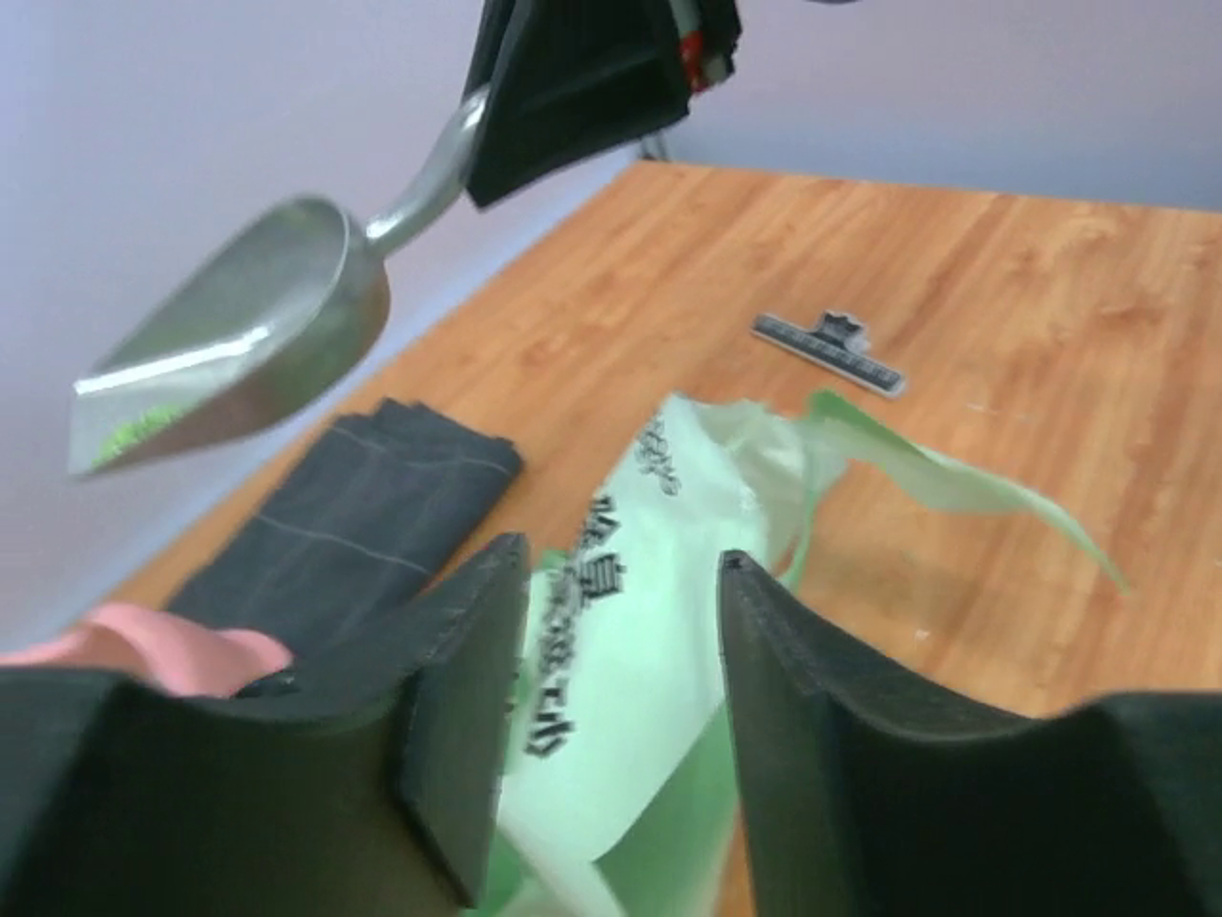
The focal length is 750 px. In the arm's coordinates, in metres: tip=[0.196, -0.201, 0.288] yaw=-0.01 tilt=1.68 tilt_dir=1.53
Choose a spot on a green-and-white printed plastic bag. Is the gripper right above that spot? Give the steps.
Green-and-white printed plastic bag: at (617, 791)
Where the gripper would land: below the image
Offset right in the image ≈ -0.035 m
Offset up in the image ≈ 0.008 m
Image right, in the arm's axes = (cos(yaw), sin(yaw)) = (cos(-0.01), sin(-0.01)) = (1.000, -0.010)
Image up, in the arm's axes = (-sin(yaw), cos(yaw)) = (0.010, 1.000)
Move = offset right × image right + offset up × image up = -0.035 × (1.000, -0.010) + 0.008 × (0.010, 1.000) = (-0.035, 0.008) m
Target = tip + move = (0.196, -0.201) + (-0.035, 0.008) = (0.161, -0.193) m
Distance to move = √((-0.035)² + 0.008²) = 0.036 m
Lined up (within 0.02 m)? 0.036 ≥ 0.02, so no
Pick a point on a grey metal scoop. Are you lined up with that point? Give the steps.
Grey metal scoop: at (287, 306)
Where the gripper would land: below the image
Offset right in the image ≈ -0.139 m
Offset up in the image ≈ 0.154 m
Image right, in the arm's axes = (cos(yaw), sin(yaw)) = (cos(-0.01), sin(-0.01)) = (1.000, -0.010)
Image up, in the arm's axes = (-sin(yaw), cos(yaw)) = (0.010, 1.000)
Move = offset right × image right + offset up × image up = -0.139 × (1.000, -0.010) + 0.154 × (0.010, 1.000) = (-0.137, 0.155) m
Target = tip + move = (0.196, -0.201) + (-0.137, 0.155) = (0.059, -0.046) m
Distance to move = √((-0.137)² + 0.155²) = 0.207 m
Lined up (within 0.02 m)? 0.207 ≥ 0.02, so no
